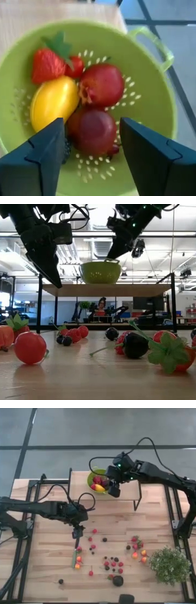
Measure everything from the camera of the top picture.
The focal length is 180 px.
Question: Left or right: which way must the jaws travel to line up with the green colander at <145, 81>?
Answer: Right, I think.

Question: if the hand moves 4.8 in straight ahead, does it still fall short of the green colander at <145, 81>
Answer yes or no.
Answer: No

